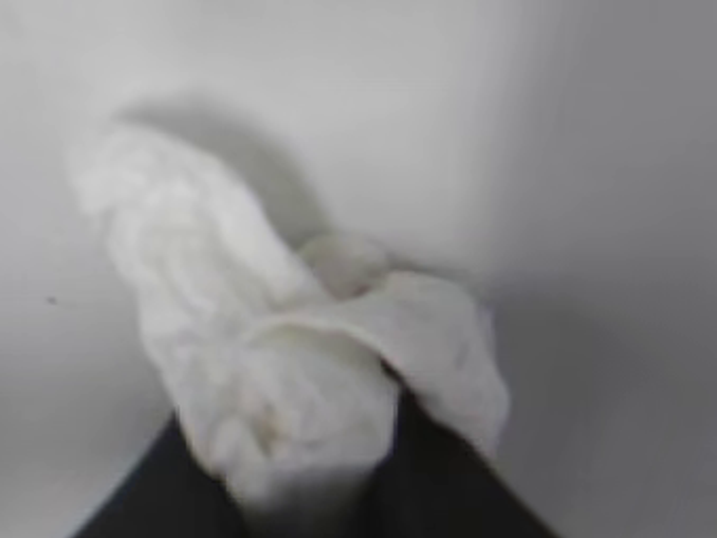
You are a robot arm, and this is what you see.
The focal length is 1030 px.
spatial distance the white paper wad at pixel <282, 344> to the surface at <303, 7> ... 3.7 centimetres
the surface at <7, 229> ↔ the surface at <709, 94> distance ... 8.4 centimetres
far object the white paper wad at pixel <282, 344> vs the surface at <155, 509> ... The white paper wad at pixel <282, 344>
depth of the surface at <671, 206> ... 12.3 centimetres
